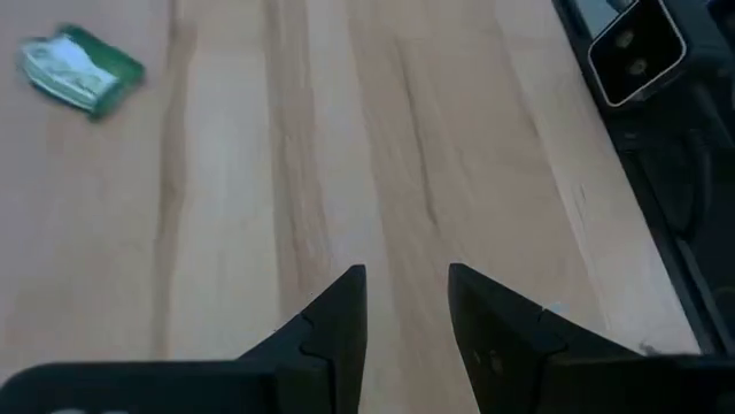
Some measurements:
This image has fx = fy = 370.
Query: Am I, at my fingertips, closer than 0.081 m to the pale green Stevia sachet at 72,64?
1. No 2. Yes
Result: 1.
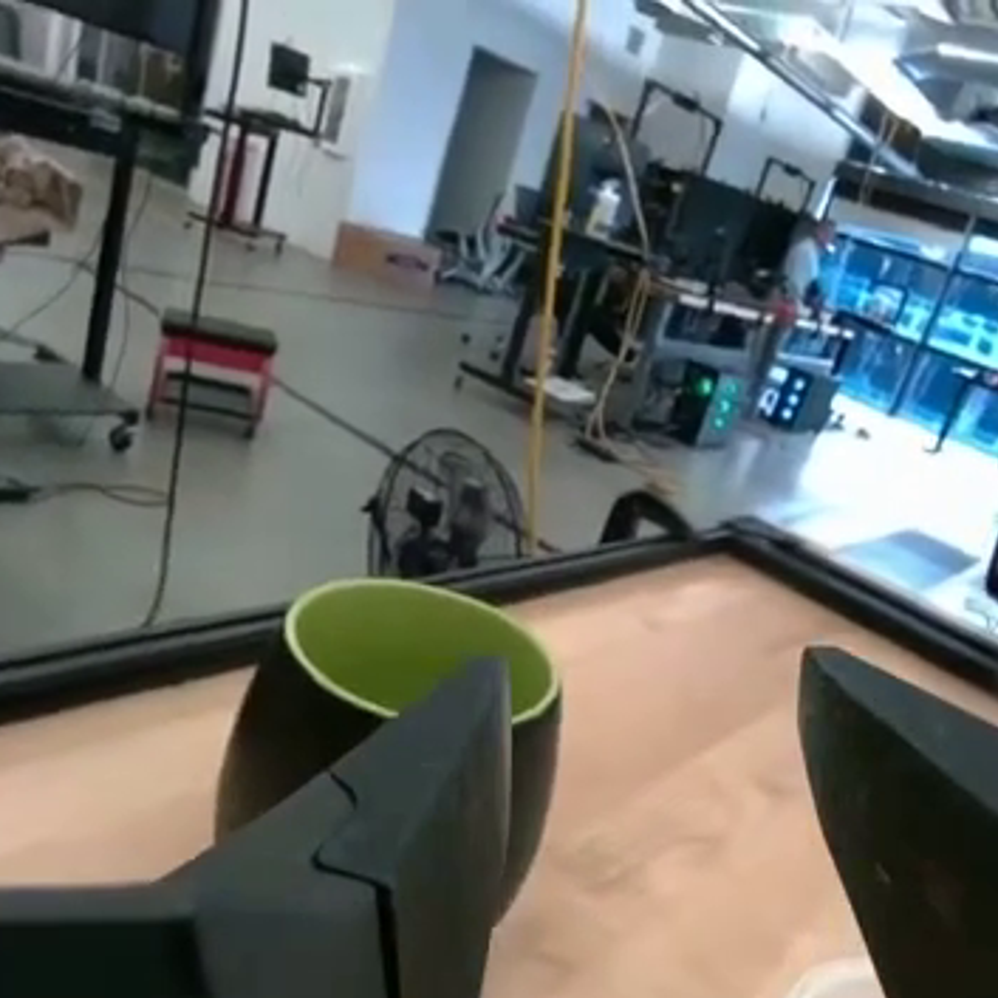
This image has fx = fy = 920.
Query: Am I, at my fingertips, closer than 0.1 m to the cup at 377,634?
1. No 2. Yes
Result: 1.
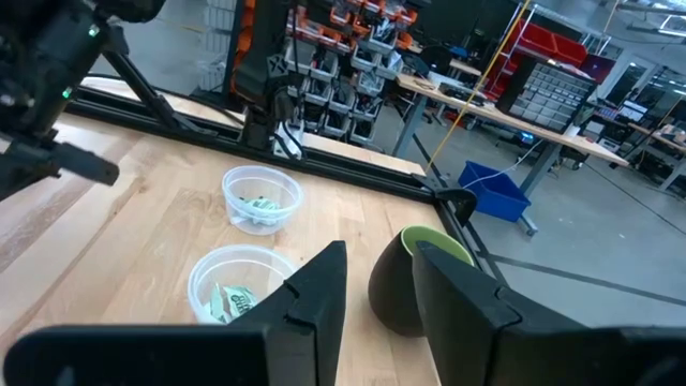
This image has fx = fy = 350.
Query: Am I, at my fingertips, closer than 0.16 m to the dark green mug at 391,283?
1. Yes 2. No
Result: 2.
